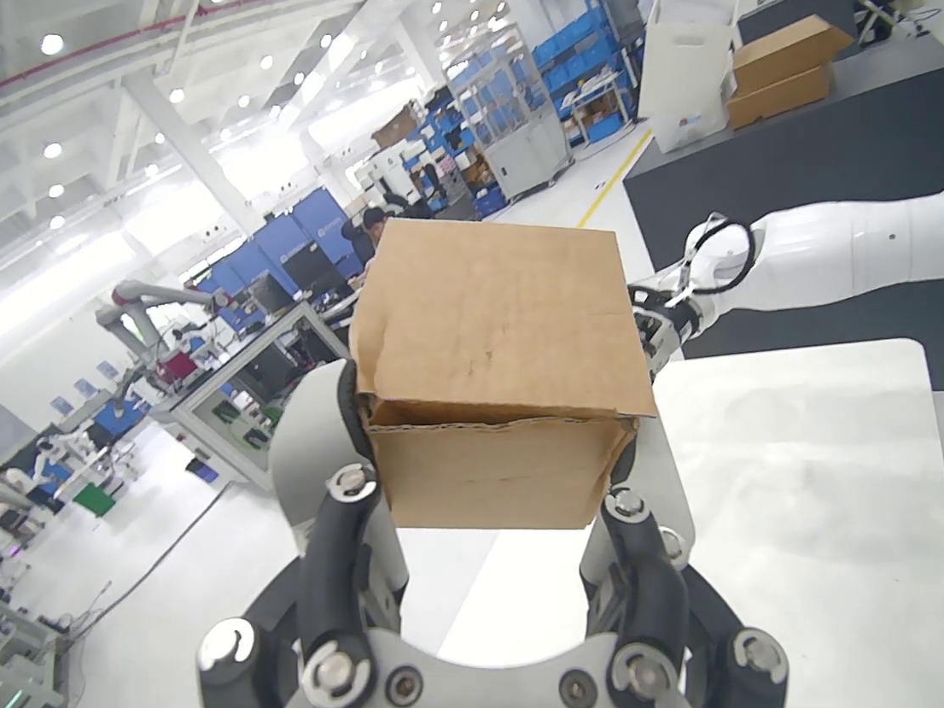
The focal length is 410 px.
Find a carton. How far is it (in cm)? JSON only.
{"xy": [504, 374], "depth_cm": 10.4}
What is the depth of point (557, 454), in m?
0.113
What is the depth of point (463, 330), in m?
0.113
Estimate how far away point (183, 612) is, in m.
2.475
